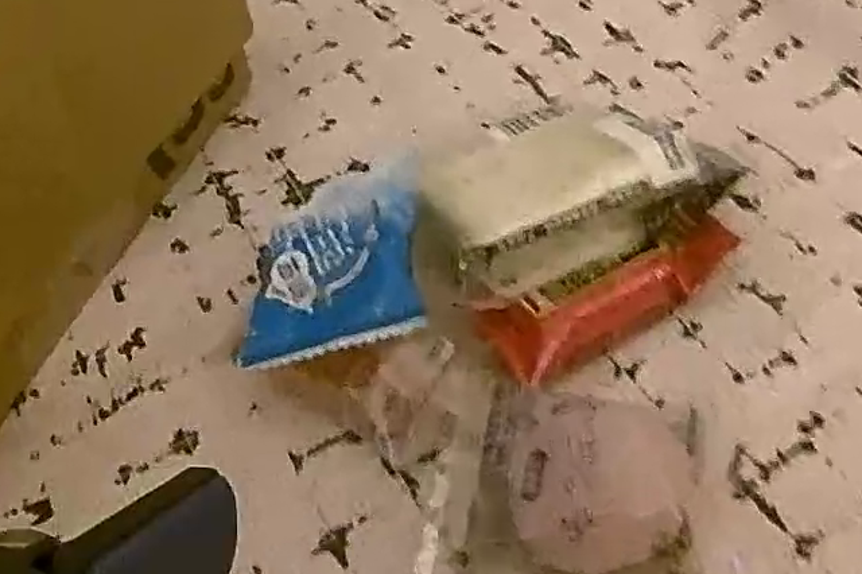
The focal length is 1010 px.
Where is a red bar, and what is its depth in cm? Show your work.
Pixel: (606, 307)
Opposite edges: (495, 354), (721, 262)
Apparent size = √((721 − 495)² + (354 − 262)²) = 244 px
Real size ≈ 6.1 cm
Distance from the camera = focal length × real size ÷ apparent size = 1010 × 6.1 ÷ 244 = 25.2 cm
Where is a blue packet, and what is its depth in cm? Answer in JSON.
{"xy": [337, 280], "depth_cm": 22.3}
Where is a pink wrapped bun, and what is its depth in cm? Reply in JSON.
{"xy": [593, 483], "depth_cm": 19.2}
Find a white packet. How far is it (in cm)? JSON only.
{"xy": [566, 186], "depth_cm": 24.3}
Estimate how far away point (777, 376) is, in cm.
23.4
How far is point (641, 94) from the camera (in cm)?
31.0
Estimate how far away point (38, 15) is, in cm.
22.2
